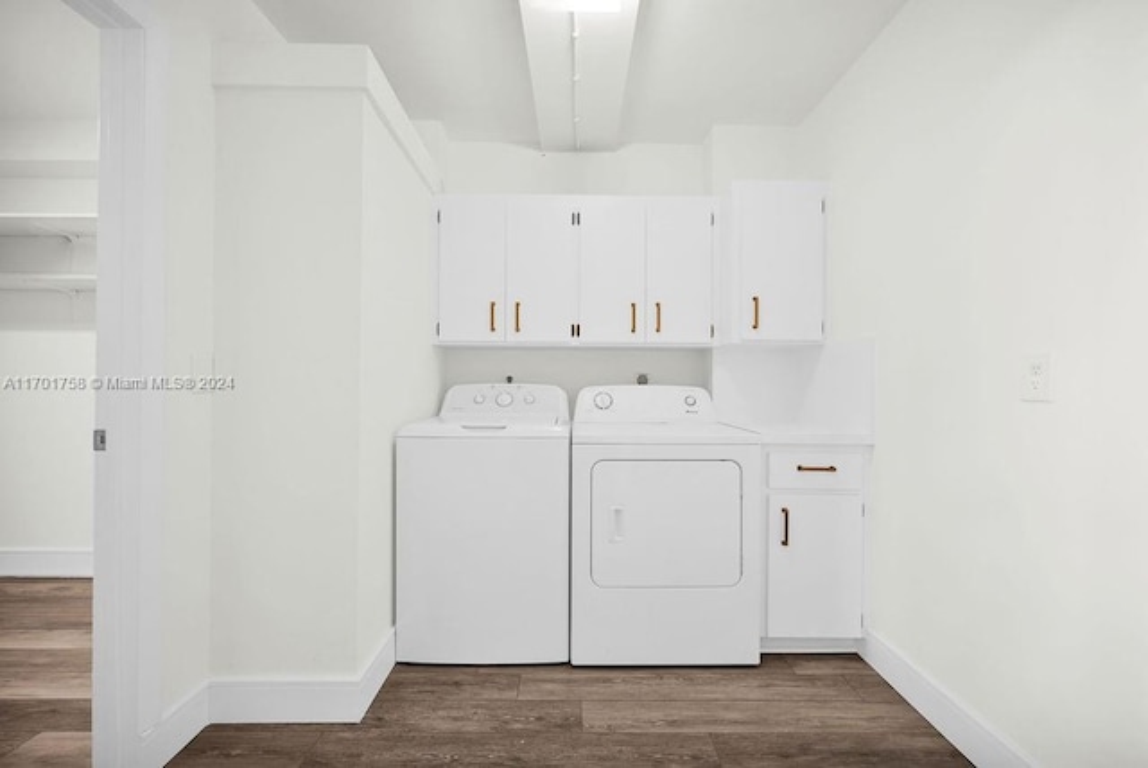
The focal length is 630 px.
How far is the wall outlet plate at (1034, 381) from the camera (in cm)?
161.3
